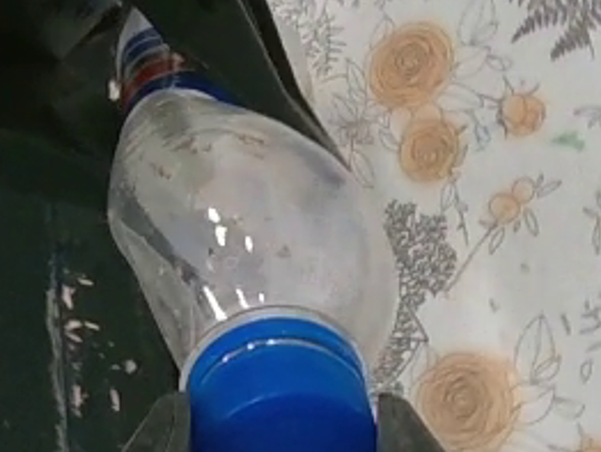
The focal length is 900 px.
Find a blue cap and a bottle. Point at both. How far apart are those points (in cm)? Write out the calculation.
Blue cap: pixel (278, 384), depth ≈ 13.5 cm
Bottle: pixel (251, 239), depth ≈ 16.9 cm
Offset across the image ≈ 2.5 cm
Depth offset = 16.9 - 13.5 = 3.4 cm
Distance = √(offset across the image² + depth offset²) = √(2.5² + 3.4²) = 4.2 cm
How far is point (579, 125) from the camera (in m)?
0.343
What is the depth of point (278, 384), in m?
0.135
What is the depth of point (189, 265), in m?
0.172
